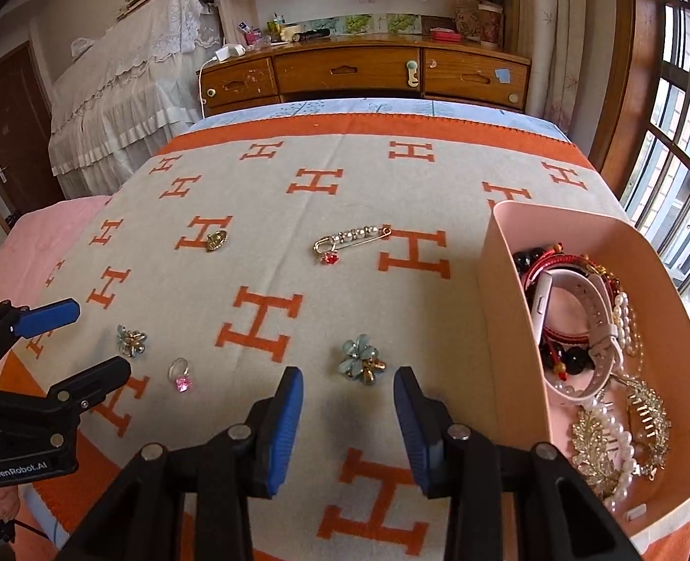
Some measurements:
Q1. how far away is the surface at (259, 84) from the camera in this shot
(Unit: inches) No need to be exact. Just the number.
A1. 35

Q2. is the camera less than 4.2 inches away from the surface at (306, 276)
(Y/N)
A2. N

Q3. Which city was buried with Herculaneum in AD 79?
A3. Pompeii.

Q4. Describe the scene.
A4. Several small pieces of jewellery are spread on a cream and orange cloth patterned with the letter H, with black gripper jaws in the foreground. A pink box on the right holds more jewellery and a watch. A wooden piece of furniture with drawers stands in the background, and there is a barred window on the right.

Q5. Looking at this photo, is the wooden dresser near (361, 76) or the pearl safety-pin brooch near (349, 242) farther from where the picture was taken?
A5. wooden dresser

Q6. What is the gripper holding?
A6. The gripper isn't holding anything; its jaws are open.

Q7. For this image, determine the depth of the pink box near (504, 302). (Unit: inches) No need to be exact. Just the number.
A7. 5

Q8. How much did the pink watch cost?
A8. Can't tell from the photo.

